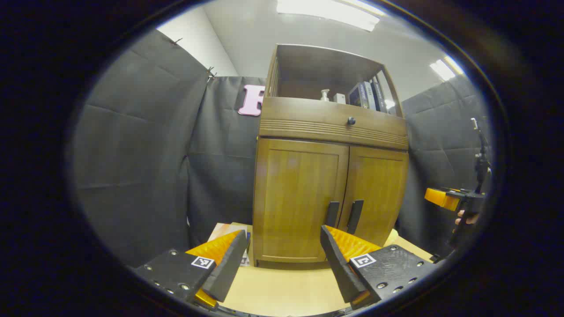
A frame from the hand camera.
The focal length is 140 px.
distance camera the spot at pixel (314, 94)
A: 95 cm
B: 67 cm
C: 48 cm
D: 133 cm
A
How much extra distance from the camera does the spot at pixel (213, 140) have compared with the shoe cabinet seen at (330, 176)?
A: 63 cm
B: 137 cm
A
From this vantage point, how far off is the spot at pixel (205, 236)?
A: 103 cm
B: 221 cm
A
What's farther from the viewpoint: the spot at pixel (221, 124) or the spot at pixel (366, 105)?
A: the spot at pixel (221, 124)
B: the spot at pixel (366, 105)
A
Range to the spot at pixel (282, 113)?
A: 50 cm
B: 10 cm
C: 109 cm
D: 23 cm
A
